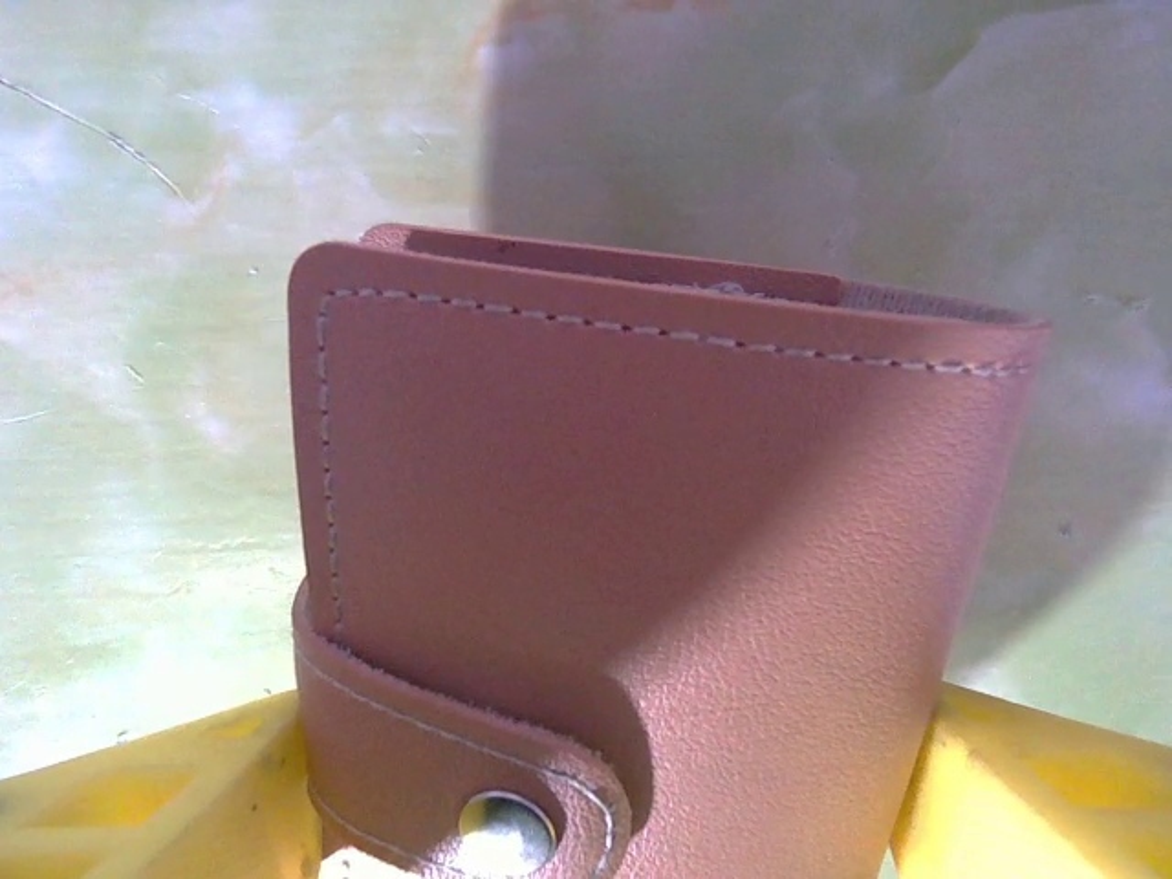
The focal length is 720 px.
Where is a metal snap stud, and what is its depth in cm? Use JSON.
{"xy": [506, 834], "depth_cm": 6.9}
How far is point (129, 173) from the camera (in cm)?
9.1
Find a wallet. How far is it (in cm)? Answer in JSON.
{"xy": [649, 513], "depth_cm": 6.1}
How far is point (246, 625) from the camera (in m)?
0.111
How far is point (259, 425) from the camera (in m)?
0.101
